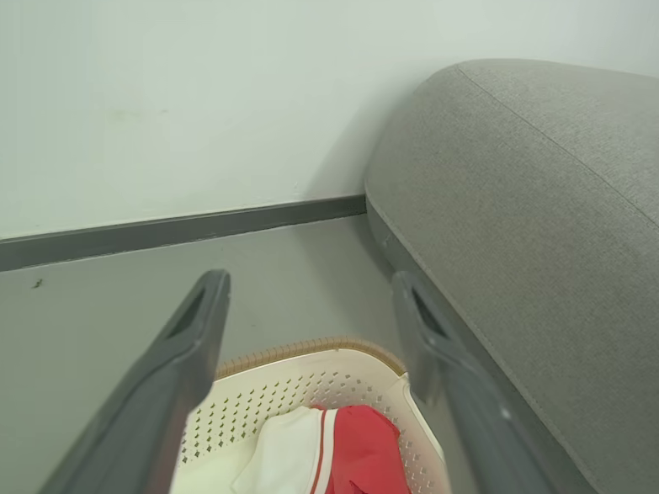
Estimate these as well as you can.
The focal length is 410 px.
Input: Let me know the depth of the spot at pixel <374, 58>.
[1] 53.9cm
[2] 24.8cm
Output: 1
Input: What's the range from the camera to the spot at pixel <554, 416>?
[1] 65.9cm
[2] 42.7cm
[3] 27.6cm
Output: 2
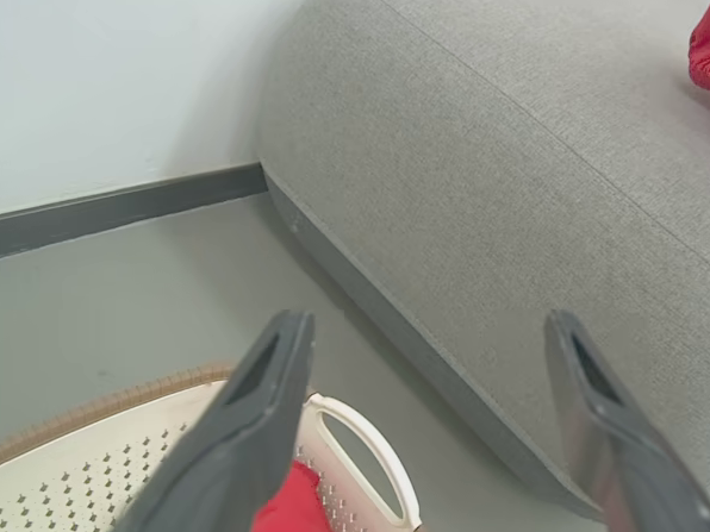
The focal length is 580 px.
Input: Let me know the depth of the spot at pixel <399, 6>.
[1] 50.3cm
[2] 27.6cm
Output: 1
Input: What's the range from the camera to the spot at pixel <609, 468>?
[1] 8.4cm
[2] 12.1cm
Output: 1
